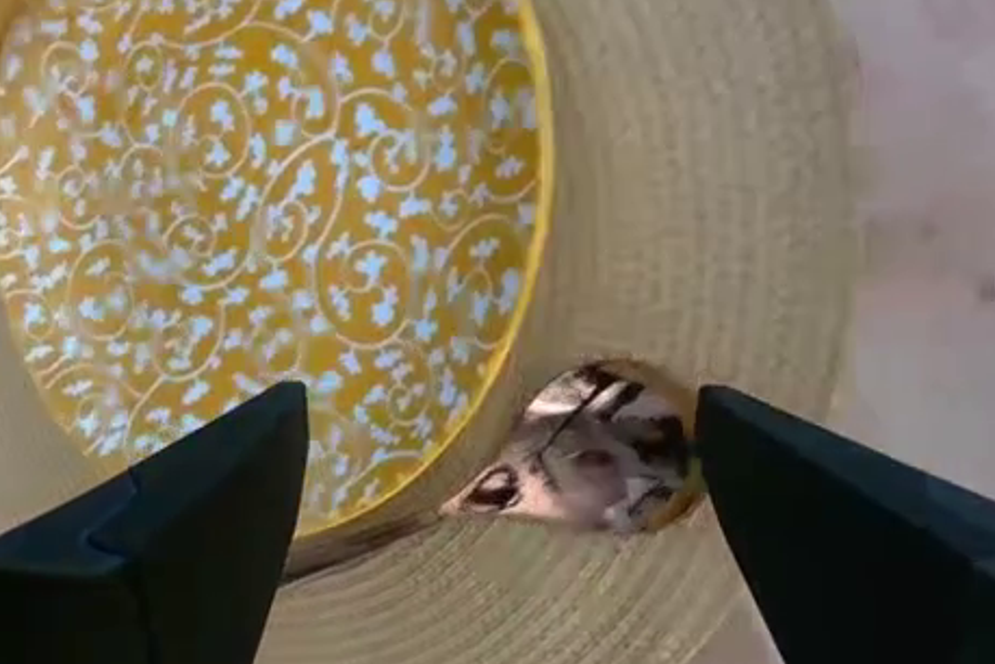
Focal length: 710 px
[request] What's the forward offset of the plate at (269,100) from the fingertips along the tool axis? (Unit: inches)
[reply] 5.0 inches
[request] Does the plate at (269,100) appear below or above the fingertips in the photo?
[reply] above
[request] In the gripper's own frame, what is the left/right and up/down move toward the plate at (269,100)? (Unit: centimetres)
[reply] left by 6.4 centimetres / up by 3.6 centimetres
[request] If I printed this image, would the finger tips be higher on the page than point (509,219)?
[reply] no
